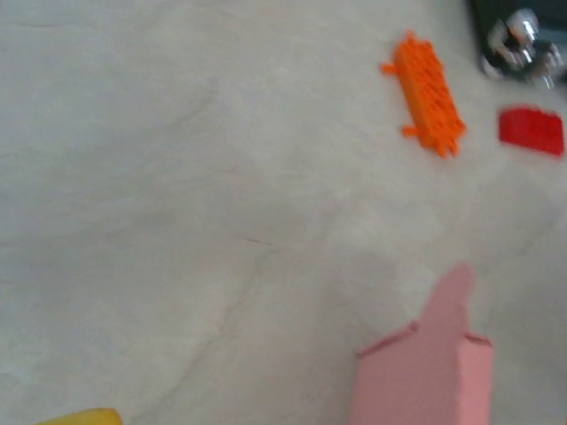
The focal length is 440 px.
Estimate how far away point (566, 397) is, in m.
0.324
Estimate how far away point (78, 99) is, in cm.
30.7
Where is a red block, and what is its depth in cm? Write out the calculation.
Location: (532, 128)
Edge pixels: (499, 120), (563, 136)
Apparent span = sqrt((563 - 499)**2 + (136 - 120)**2) = 66 px
True span ~ 5.8 cm
Depth = focal length * true span / apparent span = 440 * 5.8 / 66 = 38.7 cm
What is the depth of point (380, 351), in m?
0.264
